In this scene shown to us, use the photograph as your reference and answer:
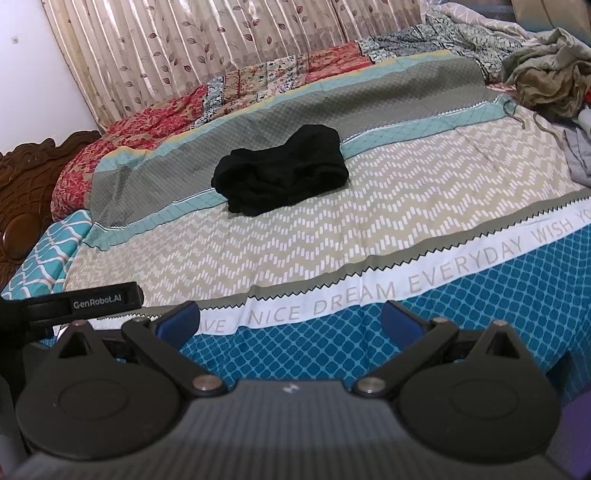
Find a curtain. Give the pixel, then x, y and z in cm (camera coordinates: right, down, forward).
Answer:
[220,47], at (-37.2, -96.5, 111.6)

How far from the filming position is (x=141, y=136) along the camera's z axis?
3.267 feet

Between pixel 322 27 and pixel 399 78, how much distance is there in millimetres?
820

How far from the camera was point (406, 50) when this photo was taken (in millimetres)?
729

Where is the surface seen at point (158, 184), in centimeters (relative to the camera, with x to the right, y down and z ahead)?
(-43.6, -17.8, 80.1)

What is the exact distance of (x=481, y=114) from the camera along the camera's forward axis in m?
0.458

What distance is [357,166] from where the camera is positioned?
1.585 ft

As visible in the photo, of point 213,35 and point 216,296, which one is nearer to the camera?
point 216,296

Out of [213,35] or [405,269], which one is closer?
[405,269]

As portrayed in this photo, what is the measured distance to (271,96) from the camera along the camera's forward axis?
81.4 cm

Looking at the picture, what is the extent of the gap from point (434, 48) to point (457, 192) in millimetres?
723

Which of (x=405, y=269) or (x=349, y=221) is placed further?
(x=349, y=221)

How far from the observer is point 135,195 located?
80.8cm

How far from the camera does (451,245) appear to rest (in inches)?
10.76

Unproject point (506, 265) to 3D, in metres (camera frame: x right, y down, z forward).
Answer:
(0.214, 0.026, 0.223)

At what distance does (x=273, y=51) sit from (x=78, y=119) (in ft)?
3.842

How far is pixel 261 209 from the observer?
50.0 centimetres

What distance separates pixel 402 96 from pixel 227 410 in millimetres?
754
